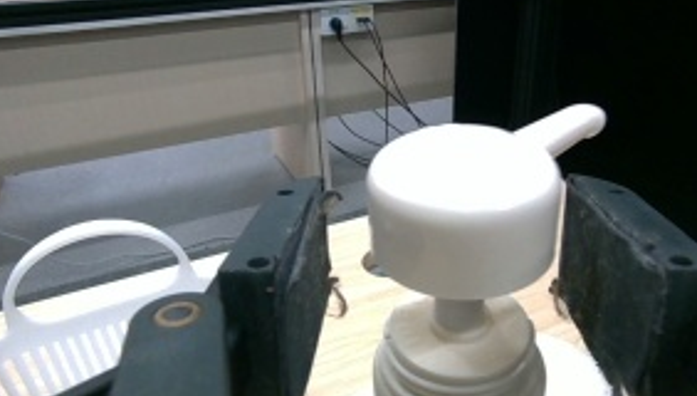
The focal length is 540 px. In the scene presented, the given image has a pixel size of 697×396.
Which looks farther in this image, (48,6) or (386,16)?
(386,16)

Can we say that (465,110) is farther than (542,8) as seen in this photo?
Yes

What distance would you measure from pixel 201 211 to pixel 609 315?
76.45 inches

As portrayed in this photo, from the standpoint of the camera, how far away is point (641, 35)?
1132 millimetres

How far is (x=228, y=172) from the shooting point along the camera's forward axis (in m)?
2.209

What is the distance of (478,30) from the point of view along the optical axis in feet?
4.453

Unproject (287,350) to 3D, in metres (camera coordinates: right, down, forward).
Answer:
(-0.008, 0.021, 0.076)

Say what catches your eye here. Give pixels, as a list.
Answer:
- basket (67, 303)

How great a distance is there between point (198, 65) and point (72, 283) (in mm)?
718

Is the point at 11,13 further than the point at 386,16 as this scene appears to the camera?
No

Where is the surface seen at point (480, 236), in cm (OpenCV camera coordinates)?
(1.8, 0.5, 7.3)

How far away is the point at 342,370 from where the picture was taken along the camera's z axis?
37.9 cm

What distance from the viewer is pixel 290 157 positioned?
80.99 inches

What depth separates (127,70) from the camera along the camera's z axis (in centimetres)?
149.6

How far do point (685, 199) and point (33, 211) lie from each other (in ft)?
6.764

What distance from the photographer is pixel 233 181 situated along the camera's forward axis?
7.000 feet

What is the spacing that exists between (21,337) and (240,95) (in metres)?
1.400

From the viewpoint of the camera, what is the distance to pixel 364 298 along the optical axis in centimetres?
44.5
